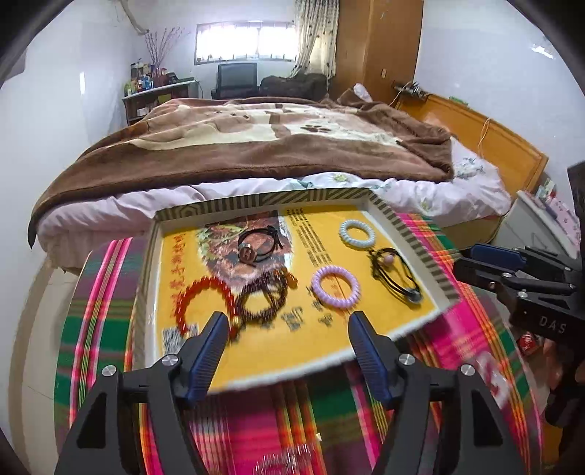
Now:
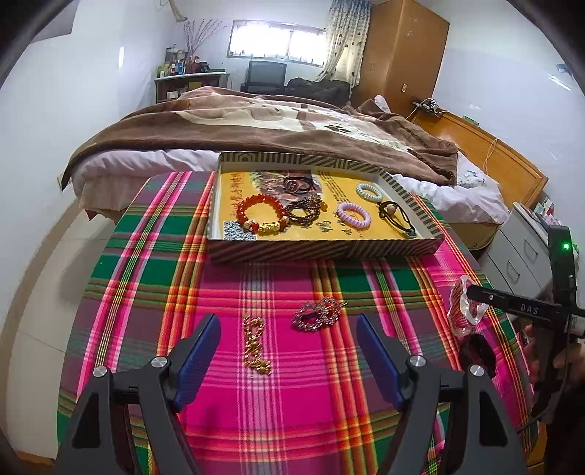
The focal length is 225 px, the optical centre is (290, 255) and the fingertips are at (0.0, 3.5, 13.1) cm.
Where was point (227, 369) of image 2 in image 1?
out of view
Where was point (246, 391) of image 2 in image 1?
out of view
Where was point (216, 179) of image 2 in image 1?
[151, 257]
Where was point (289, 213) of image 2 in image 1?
[241, 309]
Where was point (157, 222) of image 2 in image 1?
[96, 330]
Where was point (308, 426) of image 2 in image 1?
out of view
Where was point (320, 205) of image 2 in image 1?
[287, 282]
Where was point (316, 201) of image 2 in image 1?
[280, 276]
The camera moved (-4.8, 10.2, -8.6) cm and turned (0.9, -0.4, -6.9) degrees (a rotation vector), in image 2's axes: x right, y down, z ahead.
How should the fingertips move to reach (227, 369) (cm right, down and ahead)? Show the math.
Match in image 1: out of view, so can't triangulate
Depth ≈ 15.4 cm
Right of the camera ≈ -4.8 cm
Down from the camera ≈ 8.8 cm
From the fingertips = (right, down, depth) - fingertips = (-4.8, 8.8, 15.4) - (0.0, 3.5, 13.1) = (-4.8, 5.3, 2.3) cm
Would closing now pinch that exact spot? no
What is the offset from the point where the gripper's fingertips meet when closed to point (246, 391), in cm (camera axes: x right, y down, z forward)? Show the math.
Match in image 1: out of view, so can't triangulate
Depth ≈ 14.5 cm
Right of the camera ≈ -3.3 cm
Down from the camera ≈ 10.2 cm
From the fingertips = (right, down, depth) - fingertips = (-3.3, 10.2, 14.5) - (0.0, 3.5, 13.1) = (-3.3, 6.7, 1.4) cm
Would closing now pinch that exact spot? no
